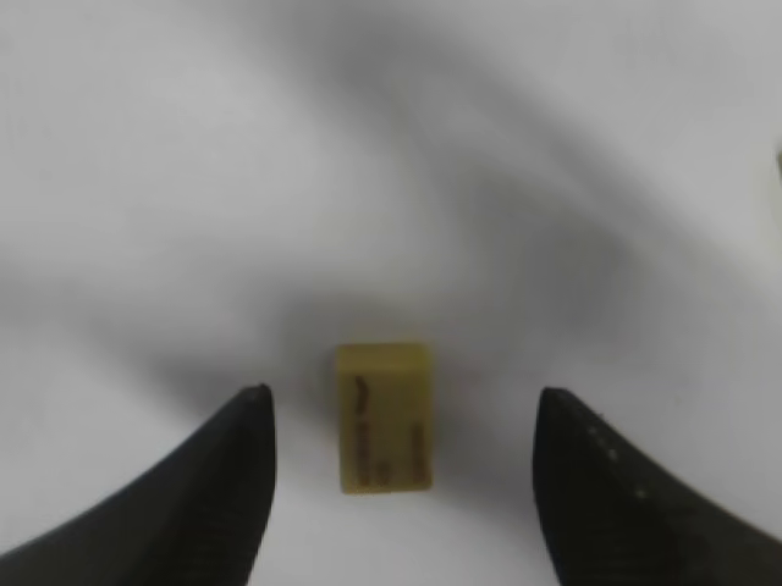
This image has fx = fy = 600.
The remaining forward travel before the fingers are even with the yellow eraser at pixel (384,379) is 0.012 m.
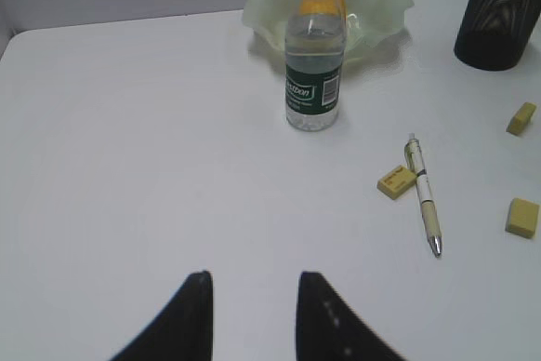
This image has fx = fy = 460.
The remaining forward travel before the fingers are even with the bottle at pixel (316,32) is 0.349 m.
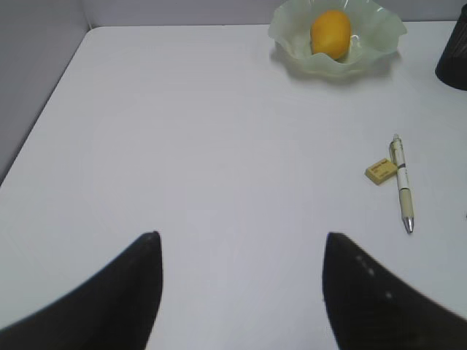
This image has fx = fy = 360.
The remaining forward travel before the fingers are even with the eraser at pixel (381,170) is 0.297 m.
